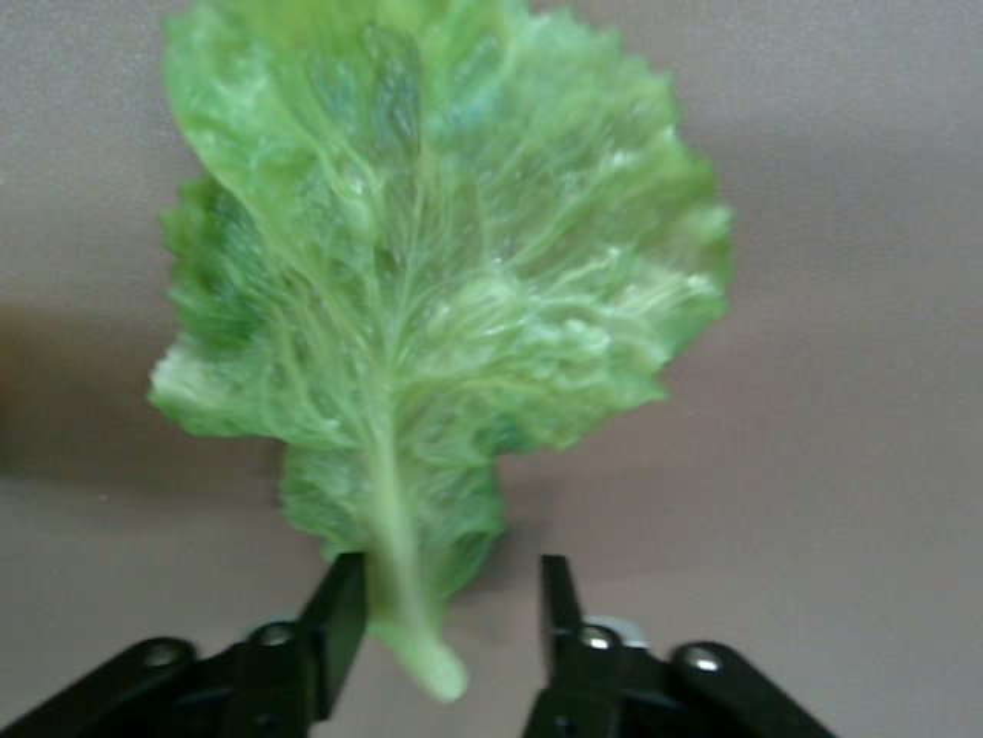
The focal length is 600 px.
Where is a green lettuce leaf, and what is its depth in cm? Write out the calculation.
Location: (449, 237)
Edges: (181, 128), (603, 418)
Span in the image = sqrt((603 - 181)**2 + (418 - 128)**2) = 512 px
True span ~ 9.2 cm
Depth = focal length * true span / span in the image = 600 * 9.2 / 512 = 10.8 cm
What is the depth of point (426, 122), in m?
0.103
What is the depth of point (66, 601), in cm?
17.2
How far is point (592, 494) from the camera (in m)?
0.166
